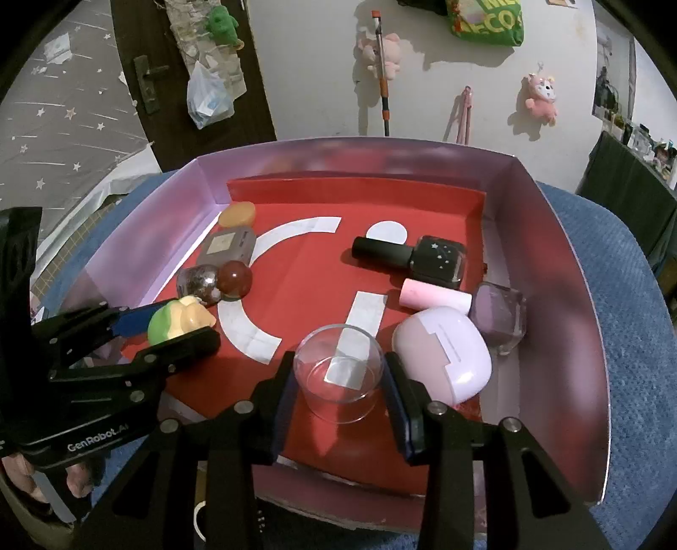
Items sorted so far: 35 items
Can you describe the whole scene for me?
A purplish tray with a red base marked with white shapes sits on a blue fabric surface, holding small items such as a dark bottle, a clear round cup and a few little objects on the left. Black grippers reach in from the bottom and left. Behind it are a dark door and a pale wall with plush toys and bags hanging up.
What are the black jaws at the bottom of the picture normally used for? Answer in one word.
Gripping
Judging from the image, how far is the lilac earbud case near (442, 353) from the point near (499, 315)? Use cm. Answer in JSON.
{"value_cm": 4.7}
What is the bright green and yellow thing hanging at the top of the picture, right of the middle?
A green bag
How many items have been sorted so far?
So far, 35 items have been sorted.
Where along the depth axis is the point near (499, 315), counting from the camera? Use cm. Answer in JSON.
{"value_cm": 12.4}
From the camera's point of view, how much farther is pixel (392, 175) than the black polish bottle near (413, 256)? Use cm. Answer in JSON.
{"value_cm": 4.0}
